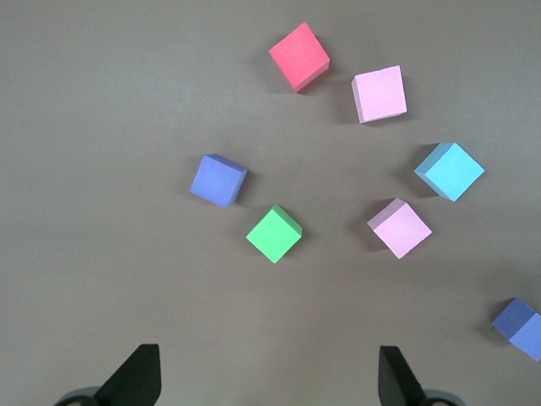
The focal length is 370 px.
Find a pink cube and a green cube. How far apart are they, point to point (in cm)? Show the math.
Pink cube: at (378, 90), depth ≈ 50.7 cm
Green cube: at (273, 236), depth ≈ 55.8 cm
Difference across the image ≈ 24.8 cm
Depth difference = 55.8 - 50.7 = 5.1 cm
Straight-line distance = √(difference across the image² + depth difference²) = √(24.8² + 5.1²) = 25.3 cm
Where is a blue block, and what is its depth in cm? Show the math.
Pixel: (220, 177)
Edges: (198, 170), (239, 189)
Apparent size = √((239 - 198)² + (189 - 170)²) = 45 px
Real size ≈ 6.6 cm
Distance = focal length × real size / apparent size = 370 × 6.6 / 45 = 54.3 cm
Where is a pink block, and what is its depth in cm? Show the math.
Pixel: (299, 55)
Edges: (286, 36), (314, 78)
Apparent size = √((314 - 286)² + (78 - 36)²) = 50 px
Real size ≈ 6.5 cm
Distance = focal length × real size / apparent size = 370 × 6.5 / 50 = 48.1 cm
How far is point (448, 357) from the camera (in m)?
0.654
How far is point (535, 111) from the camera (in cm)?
55.9
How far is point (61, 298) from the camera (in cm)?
66.6
